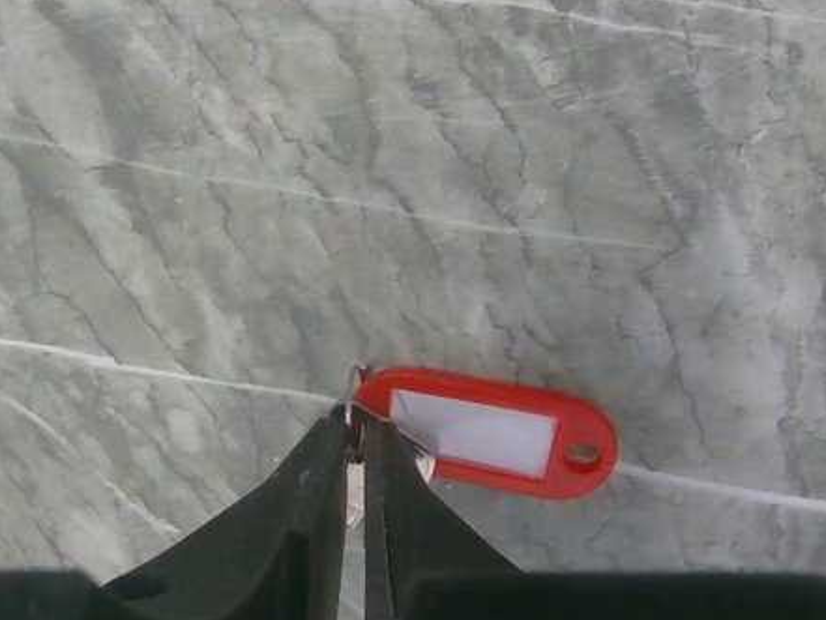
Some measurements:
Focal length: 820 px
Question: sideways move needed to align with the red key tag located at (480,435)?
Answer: Probably 2.3 centimeters to the right.

